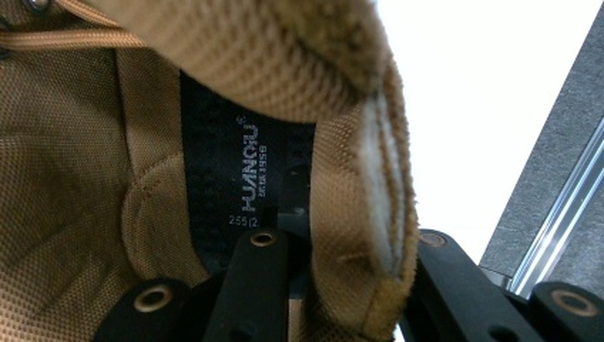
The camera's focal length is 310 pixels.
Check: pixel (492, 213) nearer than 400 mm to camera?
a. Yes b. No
a. Yes
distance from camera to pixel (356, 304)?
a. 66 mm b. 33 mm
a. 66 mm
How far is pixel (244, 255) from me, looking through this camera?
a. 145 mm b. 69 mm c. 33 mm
b. 69 mm
